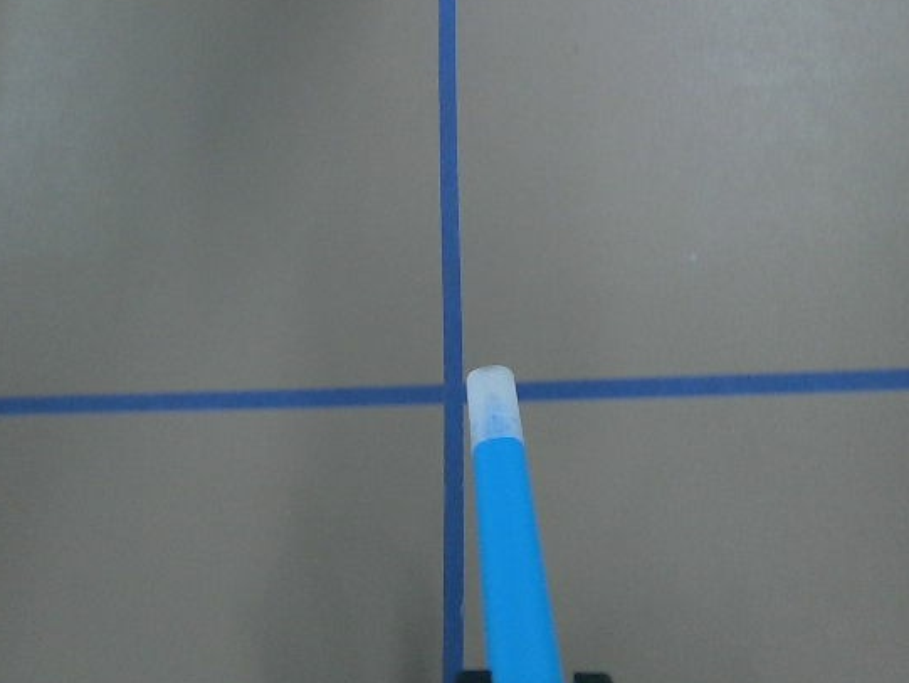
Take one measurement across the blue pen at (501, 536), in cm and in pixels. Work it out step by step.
Actual span ~ 1.4 cm
Edges: (481, 540), (538, 531)
Span in the image = sqrt((538 - 481)**2 + (540 - 531)**2) = 58 px
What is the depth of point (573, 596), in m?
0.368
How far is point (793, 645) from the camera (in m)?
0.347
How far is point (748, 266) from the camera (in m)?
0.394
